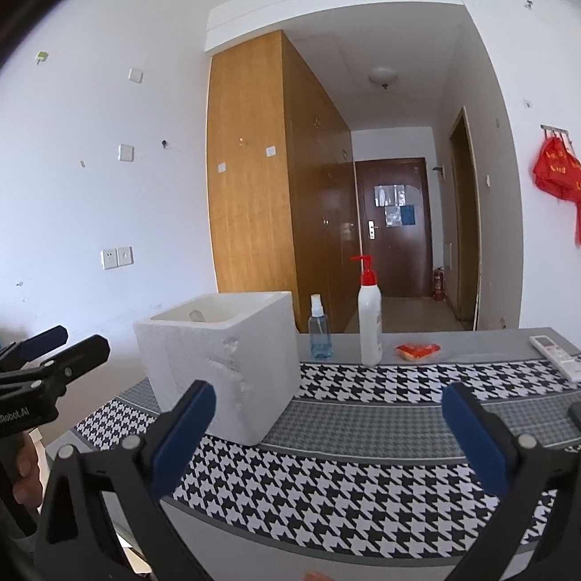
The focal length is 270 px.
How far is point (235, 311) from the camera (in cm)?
43.5
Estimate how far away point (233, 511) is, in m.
0.20
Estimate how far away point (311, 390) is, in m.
0.43
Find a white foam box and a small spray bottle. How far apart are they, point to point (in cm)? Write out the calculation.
White foam box: at (237, 342), depth ≈ 27.3 cm
Small spray bottle: at (321, 346), depth ≈ 54.1 cm
Difference across the image ≈ 9.3 cm
Depth difference = 54.1 - 27.3 = 26.8 cm
Total distance = √(difference across the image² + depth difference²) = √(9.3² + 26.8²) = 28.4 cm
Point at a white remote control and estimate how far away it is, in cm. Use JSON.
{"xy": [549, 350], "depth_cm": 39.9}
